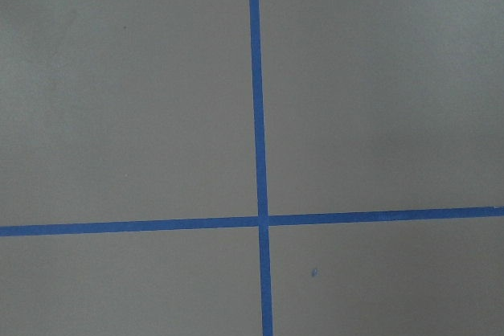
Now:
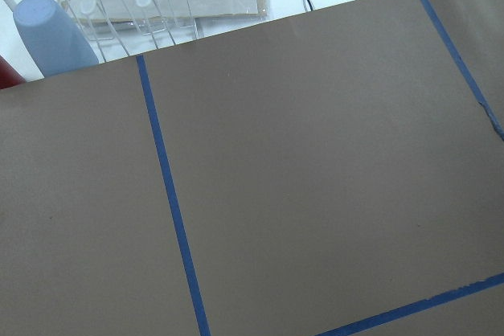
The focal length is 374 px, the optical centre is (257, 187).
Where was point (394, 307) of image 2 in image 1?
[458, 206]
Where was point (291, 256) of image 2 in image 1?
[366, 130]
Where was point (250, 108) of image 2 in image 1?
out of view
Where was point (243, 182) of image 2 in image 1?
[336, 39]
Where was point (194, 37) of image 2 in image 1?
out of view
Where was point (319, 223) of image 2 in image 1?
[405, 104]
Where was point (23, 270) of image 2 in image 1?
[90, 75]
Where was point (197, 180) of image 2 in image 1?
[286, 25]
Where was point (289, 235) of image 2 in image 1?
[371, 108]
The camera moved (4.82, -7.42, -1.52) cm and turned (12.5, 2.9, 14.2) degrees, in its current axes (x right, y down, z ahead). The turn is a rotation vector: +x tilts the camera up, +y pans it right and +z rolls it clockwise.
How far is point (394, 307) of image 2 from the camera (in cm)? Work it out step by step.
In image 1: (458, 206)
Lens distortion: small
Corrected for the turn = (458, 206) rotated by (-12.5, -2.9, -14.2) degrees = (447, 239)
Parallax in y = 239 - 307 = -68 px
Pixels from centre = 239 - 187 = 52 px
Depth = (focal length * move down - pixels from centre * move ahead) / parallax = (374 * (-7.42) - 52 * (-1.52)) / (-68) = (-2775.08 - (-79.04)) / (-68) = -2696.04 / (-68) = 39.6 cm
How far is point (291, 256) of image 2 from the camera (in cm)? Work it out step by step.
In image 1: (366, 130)
Lens distortion: small
Corrected for the turn = (366, 130) rotated by (-12.5, -2.9, -14.2) degrees = (337, 189)
Parallax in y = 189 - 256 = -67 px
Pixels from centre = 189 - 187 = 2 px
Depth = (focal length * move down - pixels from centre * move ahead) / parallax = (374 * (-7.42) - 2 * (-1.52)) / (-67) = (-2775.08 - (-3.04)) / (-67) = -2772.04 / (-67) = 41.4 cm
